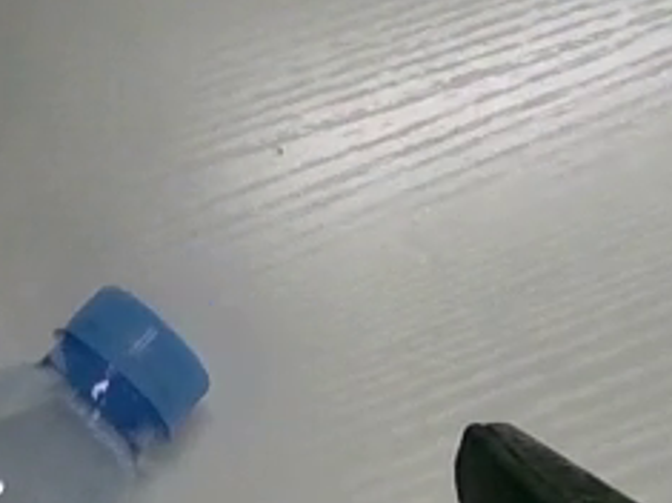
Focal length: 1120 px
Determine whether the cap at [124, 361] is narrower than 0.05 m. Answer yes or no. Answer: yes
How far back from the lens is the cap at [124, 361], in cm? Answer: 22.0 cm
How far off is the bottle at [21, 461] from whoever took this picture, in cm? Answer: 24.6 cm
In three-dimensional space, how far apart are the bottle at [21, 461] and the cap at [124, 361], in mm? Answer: 43 mm
